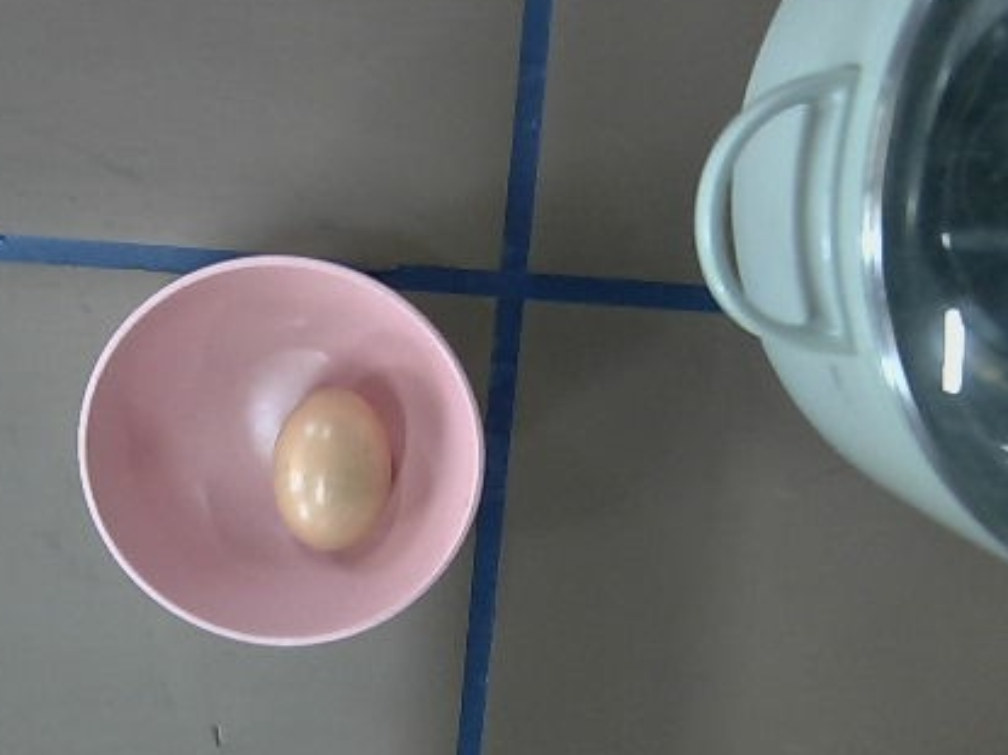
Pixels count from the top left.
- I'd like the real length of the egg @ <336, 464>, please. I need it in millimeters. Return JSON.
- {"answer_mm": 60}
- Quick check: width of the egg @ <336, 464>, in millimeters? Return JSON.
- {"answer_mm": 42}
